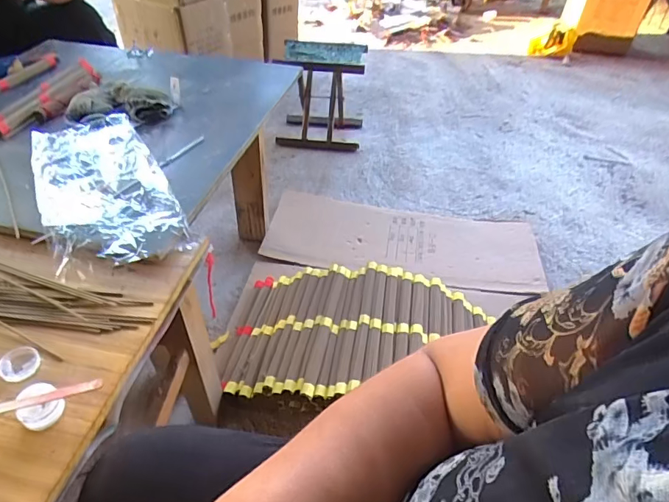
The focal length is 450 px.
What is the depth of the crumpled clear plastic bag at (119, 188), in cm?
69.4
